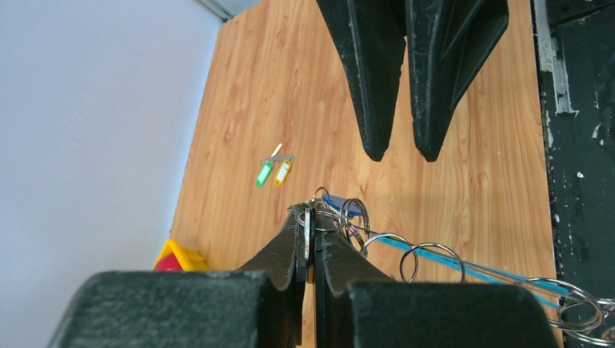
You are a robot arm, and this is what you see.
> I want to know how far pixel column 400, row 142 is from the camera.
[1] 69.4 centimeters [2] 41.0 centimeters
[2] 41.0 centimeters
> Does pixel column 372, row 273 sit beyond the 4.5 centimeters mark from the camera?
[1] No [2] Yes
[2] Yes
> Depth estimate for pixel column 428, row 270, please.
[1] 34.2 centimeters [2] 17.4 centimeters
[1] 34.2 centimeters
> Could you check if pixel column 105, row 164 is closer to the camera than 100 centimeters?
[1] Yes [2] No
[1] Yes
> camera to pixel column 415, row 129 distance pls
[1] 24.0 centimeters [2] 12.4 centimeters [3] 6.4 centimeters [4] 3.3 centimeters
[2] 12.4 centimeters
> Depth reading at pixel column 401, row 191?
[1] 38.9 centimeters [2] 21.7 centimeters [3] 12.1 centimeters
[1] 38.9 centimeters
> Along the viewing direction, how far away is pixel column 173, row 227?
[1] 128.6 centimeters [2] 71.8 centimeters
[2] 71.8 centimeters
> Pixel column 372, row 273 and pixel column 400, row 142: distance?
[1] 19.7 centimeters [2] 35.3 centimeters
[2] 35.3 centimeters
